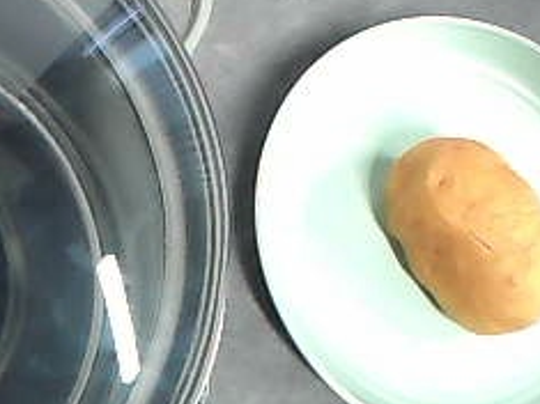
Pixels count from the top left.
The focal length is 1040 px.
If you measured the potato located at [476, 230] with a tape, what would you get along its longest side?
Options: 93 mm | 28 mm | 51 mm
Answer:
93 mm
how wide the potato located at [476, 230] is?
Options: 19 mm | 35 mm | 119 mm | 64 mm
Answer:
64 mm
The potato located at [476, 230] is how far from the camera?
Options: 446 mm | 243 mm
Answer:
446 mm
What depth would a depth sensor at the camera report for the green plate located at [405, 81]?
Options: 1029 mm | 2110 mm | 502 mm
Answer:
502 mm
